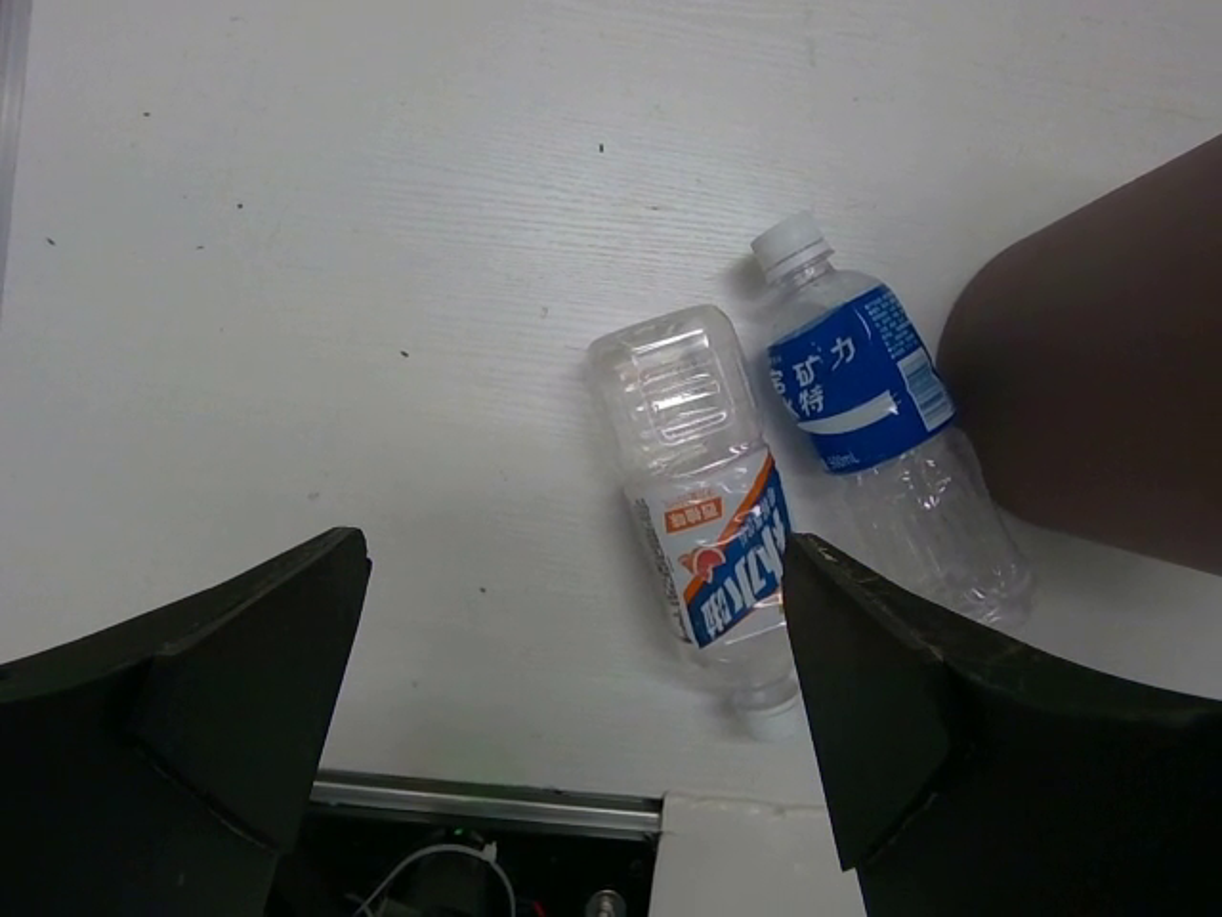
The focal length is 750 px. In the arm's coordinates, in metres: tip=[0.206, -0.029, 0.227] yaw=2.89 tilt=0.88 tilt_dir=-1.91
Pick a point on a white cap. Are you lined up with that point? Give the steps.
White cap: pixel (795, 243)
Spot straight below the gripper: (543, 495)
Error right in the picture ≈ 0.109 m
Error up in the picture ≈ 0.114 m
Picture right, in the arm's axes = (cos(yaw), sin(yaw)) = (cos(2.89), sin(2.89)) = (-0.969, 0.249)
Picture up, in the arm's axes = (-sin(yaw), cos(yaw)) = (-0.249, -0.969)
Move = error right · picture right + error up · picture up = 0.109 · (-0.969, 0.249) + 0.114 · (-0.249, -0.969) = (-0.134, -0.083) m
Goal = tip + move = (0.206, -0.029) + (-0.134, -0.083) = (0.072, -0.112) m
Distance to move = √((-0.134)² + (-0.083)²) = 0.158 m
Lined up (within 0.02 m)? 0.158 ≥ 0.02, so no
